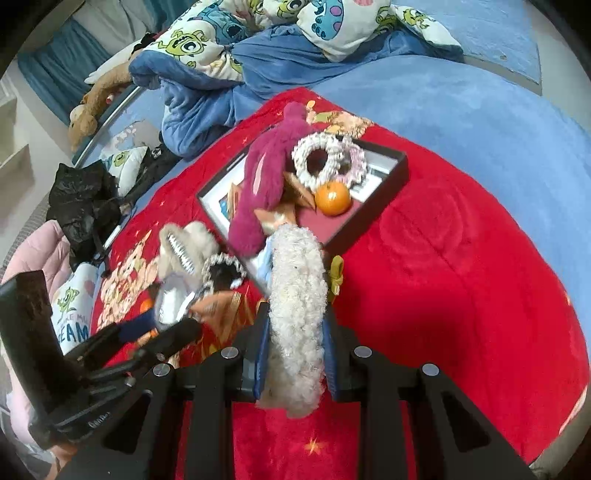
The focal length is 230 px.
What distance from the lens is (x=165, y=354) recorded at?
118 millimetres

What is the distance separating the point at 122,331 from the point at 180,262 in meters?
0.144

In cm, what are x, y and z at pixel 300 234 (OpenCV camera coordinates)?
(0.4, -1.0, 14.0)

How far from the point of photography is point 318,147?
26.0cm

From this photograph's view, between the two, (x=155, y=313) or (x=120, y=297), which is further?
(x=120, y=297)

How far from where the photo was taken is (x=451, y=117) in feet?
0.861

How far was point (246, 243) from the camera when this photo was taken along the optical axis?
27.4 centimetres

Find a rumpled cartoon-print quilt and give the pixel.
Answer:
(229,48)

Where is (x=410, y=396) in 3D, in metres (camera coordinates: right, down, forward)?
(0.042, 0.053, 0.062)

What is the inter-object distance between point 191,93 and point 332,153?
728mm

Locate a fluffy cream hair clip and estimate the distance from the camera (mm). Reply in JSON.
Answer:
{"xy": [297, 314], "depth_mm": 100}

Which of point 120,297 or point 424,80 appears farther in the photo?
point 120,297

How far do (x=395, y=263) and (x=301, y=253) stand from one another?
116 millimetres

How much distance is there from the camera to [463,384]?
4.61 inches

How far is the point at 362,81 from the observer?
1.557 feet

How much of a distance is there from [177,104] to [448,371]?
997mm

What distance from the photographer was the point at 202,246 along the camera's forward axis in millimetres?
297

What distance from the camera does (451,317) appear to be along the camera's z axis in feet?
0.486

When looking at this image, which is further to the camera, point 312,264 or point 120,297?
point 120,297
